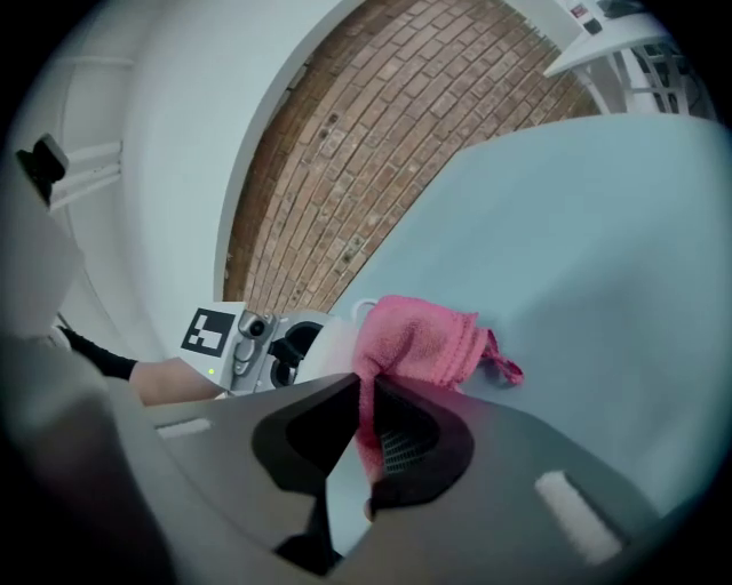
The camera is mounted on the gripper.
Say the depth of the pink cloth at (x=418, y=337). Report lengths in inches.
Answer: Roughly 3.8 in.
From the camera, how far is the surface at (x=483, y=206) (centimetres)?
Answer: It's 19.6 cm away.
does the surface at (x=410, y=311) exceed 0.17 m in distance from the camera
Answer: Nope.
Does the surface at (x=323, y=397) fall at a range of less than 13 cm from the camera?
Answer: Yep.
